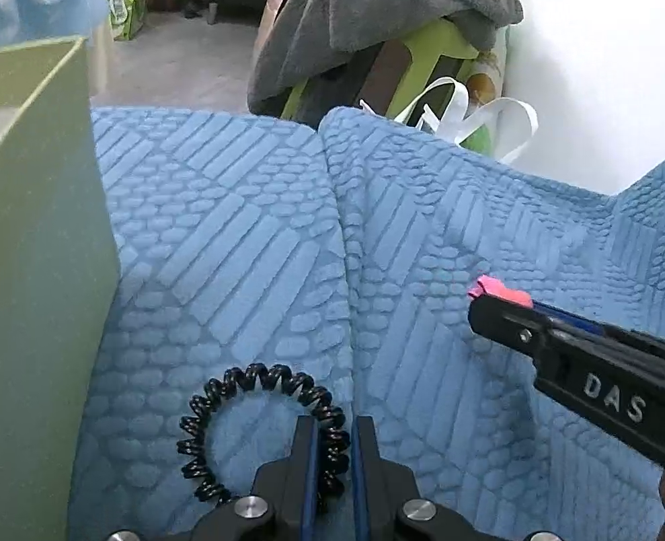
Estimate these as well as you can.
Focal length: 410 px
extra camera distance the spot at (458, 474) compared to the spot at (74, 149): 0.07m
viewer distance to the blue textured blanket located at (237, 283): 0.19m
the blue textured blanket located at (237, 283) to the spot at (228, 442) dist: 0.07m
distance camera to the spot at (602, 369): 0.09m
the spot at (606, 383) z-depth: 0.09m
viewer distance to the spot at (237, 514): 0.07m
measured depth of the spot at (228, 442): 0.14m
